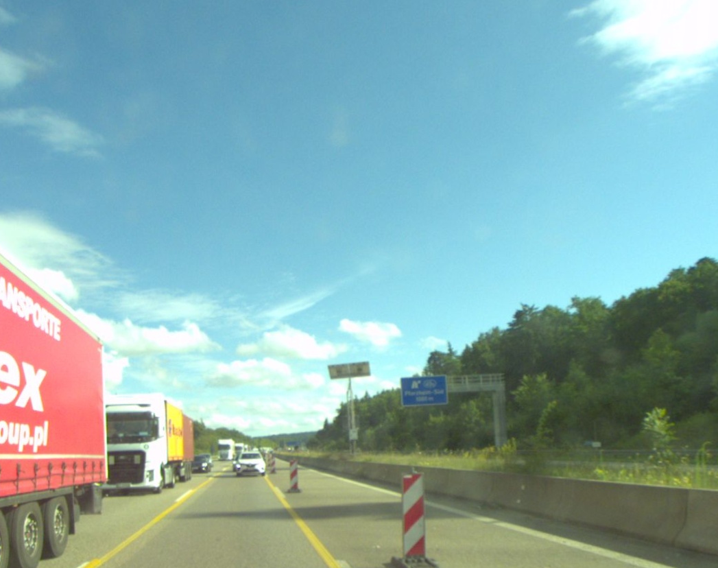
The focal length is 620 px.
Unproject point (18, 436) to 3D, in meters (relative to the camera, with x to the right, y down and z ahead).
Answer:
(-4.16, 1.73, 6.87)

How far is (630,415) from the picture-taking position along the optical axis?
172 feet

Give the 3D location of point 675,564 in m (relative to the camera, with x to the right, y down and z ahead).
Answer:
(4.14, 3.69, 8.47)

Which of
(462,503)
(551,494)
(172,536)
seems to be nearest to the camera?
(172,536)

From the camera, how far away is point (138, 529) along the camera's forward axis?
1221 cm

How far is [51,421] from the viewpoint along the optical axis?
8200 millimetres

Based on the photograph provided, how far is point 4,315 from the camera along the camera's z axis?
22.5ft

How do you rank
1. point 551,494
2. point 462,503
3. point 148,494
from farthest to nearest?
point 148,494 → point 462,503 → point 551,494

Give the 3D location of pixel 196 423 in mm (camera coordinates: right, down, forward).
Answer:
(-10073, 8160, 36778)

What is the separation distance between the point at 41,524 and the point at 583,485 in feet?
31.7

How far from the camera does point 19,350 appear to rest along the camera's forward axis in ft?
23.8

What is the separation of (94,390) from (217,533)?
3.73 meters

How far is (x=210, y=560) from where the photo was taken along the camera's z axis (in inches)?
335

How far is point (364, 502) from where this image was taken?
17.6 meters

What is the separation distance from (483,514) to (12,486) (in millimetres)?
10744

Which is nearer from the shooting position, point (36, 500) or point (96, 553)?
point (36, 500)

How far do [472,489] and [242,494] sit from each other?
8692 mm

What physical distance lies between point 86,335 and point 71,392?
5.41 feet

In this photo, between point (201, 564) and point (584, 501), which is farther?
point (584, 501)

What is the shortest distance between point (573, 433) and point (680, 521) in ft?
163

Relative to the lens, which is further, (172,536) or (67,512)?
(172,536)

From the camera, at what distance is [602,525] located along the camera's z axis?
11.0m

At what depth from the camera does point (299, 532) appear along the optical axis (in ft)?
37.5
